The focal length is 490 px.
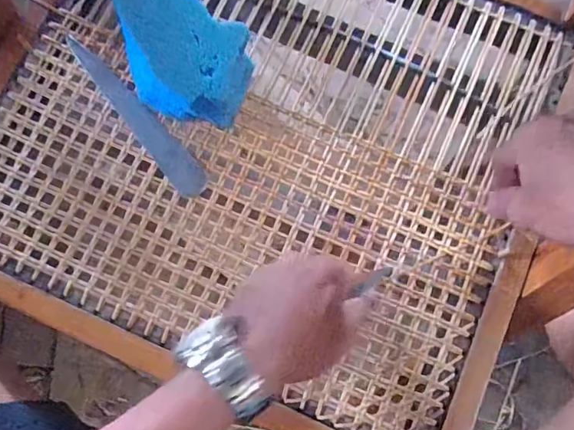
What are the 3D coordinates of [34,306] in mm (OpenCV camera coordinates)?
(-208, 76, 391)

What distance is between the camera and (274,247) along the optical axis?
0.413m

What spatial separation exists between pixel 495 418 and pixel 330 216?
0.599 metres

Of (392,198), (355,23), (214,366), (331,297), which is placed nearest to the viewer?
(214,366)

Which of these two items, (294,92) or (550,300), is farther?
(294,92)

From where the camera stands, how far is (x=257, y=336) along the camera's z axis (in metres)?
0.296

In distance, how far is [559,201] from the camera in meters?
0.285

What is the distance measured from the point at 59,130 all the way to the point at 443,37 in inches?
14.04

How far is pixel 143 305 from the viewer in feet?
1.296

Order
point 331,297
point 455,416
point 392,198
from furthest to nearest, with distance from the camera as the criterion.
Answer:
point 392,198 > point 455,416 > point 331,297

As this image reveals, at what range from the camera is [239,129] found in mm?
436

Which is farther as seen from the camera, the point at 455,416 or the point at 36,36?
the point at 36,36

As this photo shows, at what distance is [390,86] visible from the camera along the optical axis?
457 millimetres

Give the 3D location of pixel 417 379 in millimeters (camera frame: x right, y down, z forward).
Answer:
(105, 133, 390)

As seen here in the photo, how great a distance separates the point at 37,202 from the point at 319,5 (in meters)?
0.311

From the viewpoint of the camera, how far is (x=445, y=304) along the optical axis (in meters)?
0.406

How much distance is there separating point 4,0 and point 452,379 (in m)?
0.492

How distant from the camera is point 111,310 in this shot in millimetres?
394

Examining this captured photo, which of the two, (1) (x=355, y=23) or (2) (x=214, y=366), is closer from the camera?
(2) (x=214, y=366)

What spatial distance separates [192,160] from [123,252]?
3.88 inches

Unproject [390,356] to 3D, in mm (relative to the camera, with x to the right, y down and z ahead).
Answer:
(84, 116, 394)

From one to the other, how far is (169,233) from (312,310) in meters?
0.160

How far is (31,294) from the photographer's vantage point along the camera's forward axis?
0.393 meters
